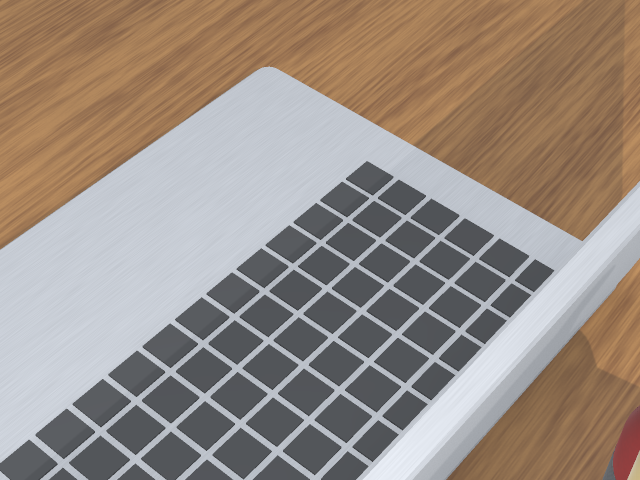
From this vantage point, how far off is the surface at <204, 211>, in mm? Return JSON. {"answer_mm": 539}
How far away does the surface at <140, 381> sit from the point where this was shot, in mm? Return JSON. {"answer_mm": 472}
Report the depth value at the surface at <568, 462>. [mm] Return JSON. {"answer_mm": 469}
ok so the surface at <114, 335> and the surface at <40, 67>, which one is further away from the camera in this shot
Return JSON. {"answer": "surface at <40, 67>"}
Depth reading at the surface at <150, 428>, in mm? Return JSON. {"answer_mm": 457}
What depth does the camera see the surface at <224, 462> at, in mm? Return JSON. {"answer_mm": 448}
